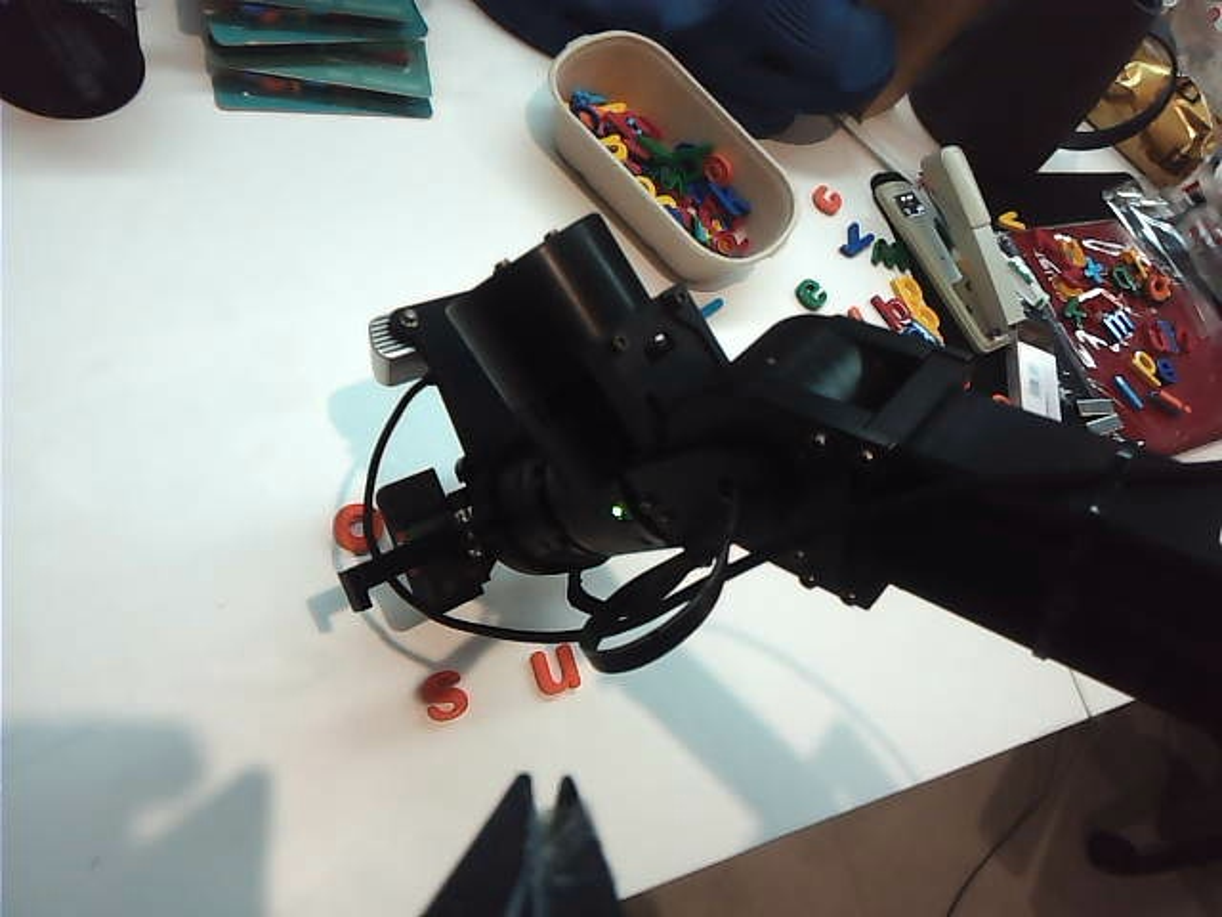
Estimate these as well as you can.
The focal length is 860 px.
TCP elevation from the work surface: 34 centimetres
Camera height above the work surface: 44 centimetres
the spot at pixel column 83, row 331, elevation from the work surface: 0 centimetres
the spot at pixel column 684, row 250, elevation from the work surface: 3 centimetres
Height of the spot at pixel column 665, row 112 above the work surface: 2 centimetres
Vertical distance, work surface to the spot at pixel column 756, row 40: 7 centimetres
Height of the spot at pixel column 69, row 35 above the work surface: 4 centimetres
